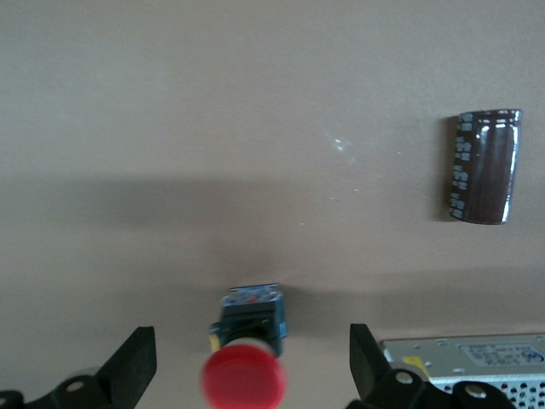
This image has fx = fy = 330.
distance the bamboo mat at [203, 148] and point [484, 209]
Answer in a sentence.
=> I don't see a bamboo mat.
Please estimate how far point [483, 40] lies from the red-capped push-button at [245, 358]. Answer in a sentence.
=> The direct distance between point [483, 40] and the red-capped push-button at [245, 358] works out to 211 mm.
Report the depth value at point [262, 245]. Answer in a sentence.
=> Point [262, 245] has a depth from the camera of 211 mm.
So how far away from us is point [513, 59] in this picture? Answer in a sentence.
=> From the viewpoint of this photo, point [513, 59] is 187 mm away.
